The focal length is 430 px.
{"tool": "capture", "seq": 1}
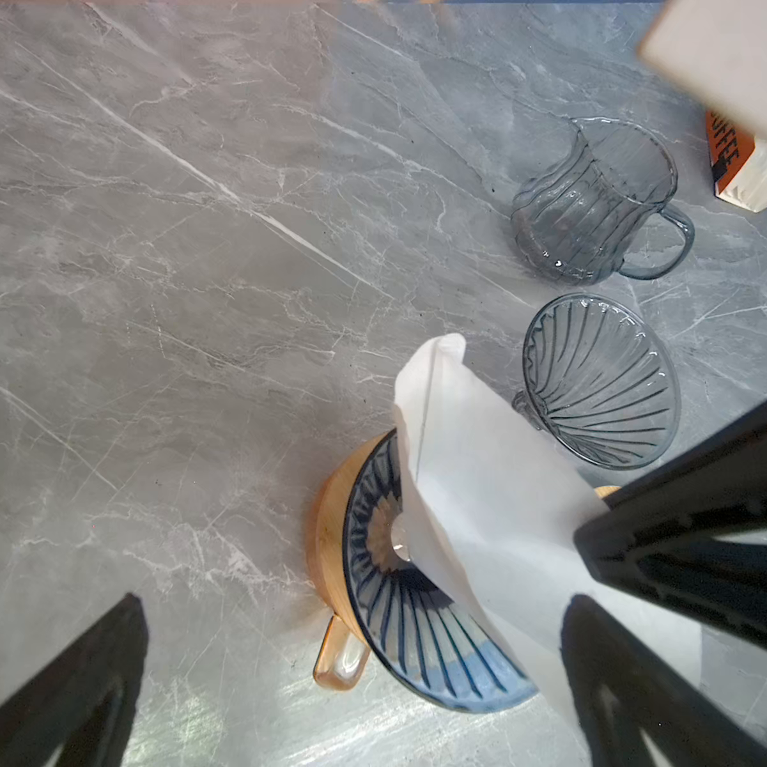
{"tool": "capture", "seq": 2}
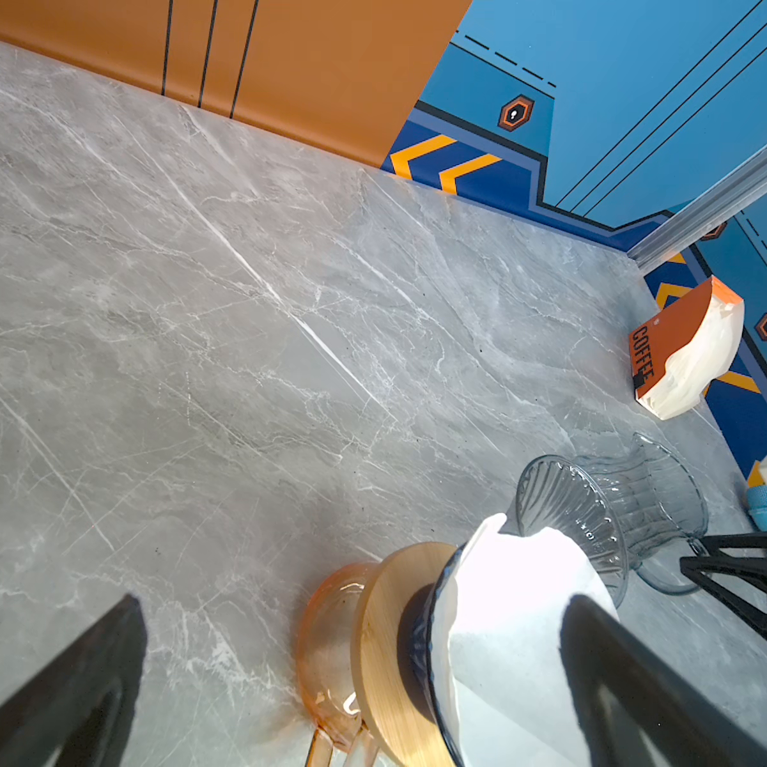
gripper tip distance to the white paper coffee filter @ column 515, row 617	15 cm
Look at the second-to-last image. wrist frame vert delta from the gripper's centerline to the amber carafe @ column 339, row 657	Down 12 cm
